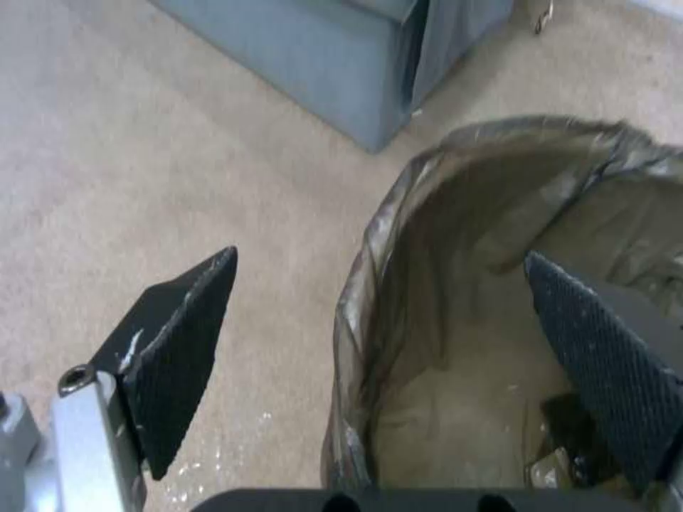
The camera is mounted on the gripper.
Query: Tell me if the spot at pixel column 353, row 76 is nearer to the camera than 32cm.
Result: No
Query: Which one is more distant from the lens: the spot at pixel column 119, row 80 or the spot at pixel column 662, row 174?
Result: The spot at pixel column 119, row 80
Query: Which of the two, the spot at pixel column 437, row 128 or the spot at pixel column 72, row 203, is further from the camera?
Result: The spot at pixel column 437, row 128
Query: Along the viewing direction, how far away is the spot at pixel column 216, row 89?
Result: 57.9cm
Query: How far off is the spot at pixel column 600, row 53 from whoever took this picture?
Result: 70.6cm
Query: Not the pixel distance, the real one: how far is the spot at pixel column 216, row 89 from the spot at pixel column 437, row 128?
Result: 36.7cm
